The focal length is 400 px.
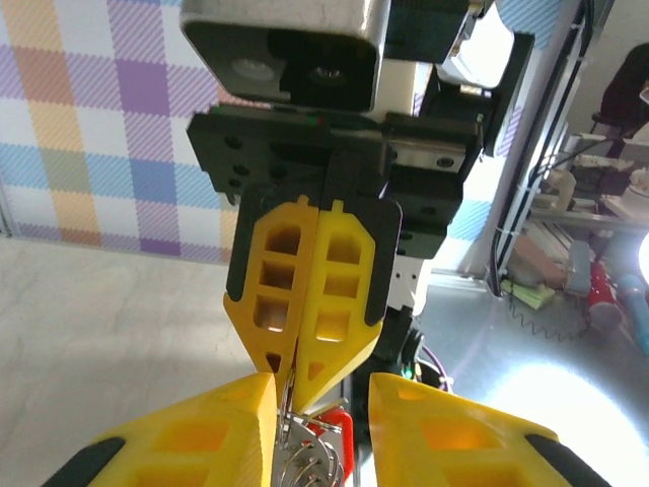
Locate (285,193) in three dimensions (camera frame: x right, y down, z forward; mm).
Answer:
(-11, -17, 130)

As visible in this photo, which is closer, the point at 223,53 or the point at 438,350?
the point at 223,53

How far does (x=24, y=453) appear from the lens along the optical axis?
429 millimetres

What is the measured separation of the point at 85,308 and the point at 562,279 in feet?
2.880

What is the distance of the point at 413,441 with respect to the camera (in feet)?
0.206

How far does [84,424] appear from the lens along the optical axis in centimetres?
46.3

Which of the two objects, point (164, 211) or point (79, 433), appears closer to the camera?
point (79, 433)

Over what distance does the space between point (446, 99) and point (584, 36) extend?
0.394 metres

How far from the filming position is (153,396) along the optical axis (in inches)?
19.96

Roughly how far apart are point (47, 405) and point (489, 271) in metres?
0.758

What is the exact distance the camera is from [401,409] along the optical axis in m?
0.072

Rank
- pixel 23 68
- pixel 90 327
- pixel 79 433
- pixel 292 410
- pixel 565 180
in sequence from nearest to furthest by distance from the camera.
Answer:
pixel 292 410
pixel 79 433
pixel 90 327
pixel 23 68
pixel 565 180

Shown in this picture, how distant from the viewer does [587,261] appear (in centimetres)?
83.0

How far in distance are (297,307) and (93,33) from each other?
748 millimetres

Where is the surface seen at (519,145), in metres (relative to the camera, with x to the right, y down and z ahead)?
(0.351, -0.173, 0.691)

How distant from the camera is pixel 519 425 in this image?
0.066 metres

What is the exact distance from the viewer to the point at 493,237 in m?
0.775
